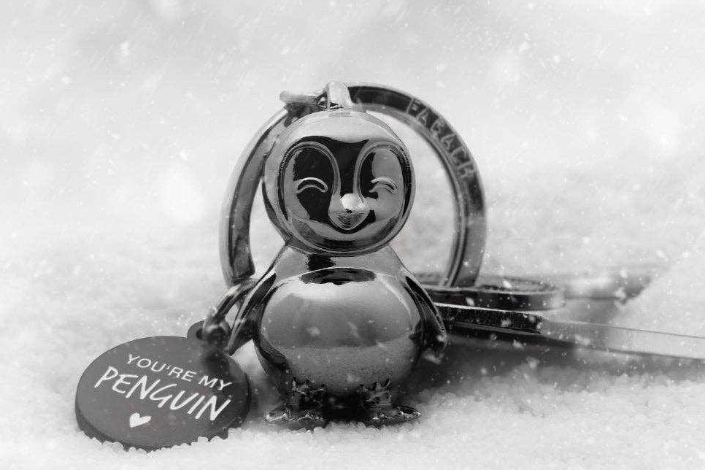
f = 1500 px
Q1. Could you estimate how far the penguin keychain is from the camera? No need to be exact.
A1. 0.17 meters.

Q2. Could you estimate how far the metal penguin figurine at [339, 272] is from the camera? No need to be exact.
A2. 0.17 meters.

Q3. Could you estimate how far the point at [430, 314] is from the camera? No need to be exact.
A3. 0.18 meters.

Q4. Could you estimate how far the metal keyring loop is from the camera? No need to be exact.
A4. 0.19 meters.

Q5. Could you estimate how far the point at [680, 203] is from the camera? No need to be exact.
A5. 0.22 meters.

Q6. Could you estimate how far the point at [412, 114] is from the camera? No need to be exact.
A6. 0.19 meters.

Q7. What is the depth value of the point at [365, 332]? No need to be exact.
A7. 0.17 meters.

